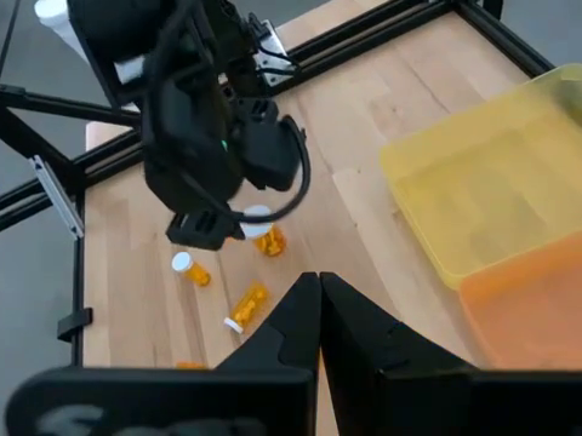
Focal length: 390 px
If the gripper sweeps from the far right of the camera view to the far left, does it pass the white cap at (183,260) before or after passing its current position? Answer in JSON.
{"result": "after"}
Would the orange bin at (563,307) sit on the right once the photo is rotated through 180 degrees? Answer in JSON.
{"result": "no"}
